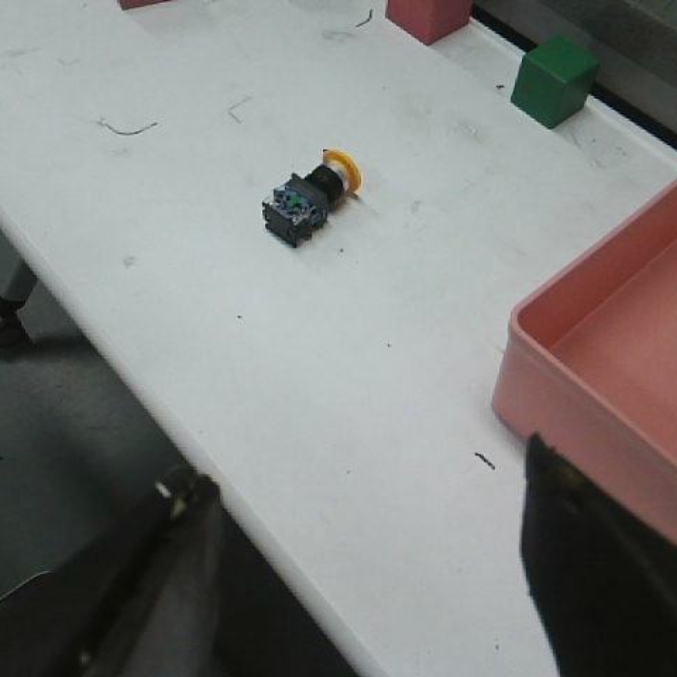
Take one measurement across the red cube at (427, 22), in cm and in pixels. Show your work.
Actual size ≈ 6.8 cm
Endpoints: (395, 22), (466, 22)
Size in the image = 466 - 395 = 71 px
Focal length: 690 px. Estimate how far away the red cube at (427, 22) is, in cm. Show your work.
Depth = focal length * actual size / size in the image = 690 * 6.8 / 71 = 66.1 cm
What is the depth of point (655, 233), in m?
0.481
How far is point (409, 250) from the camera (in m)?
0.531
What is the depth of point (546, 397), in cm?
39.0
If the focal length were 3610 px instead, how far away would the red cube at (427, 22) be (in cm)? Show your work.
Depth = focal length * actual size / size in the image = 3610 * 6.8 / 71 = 345.7 cm
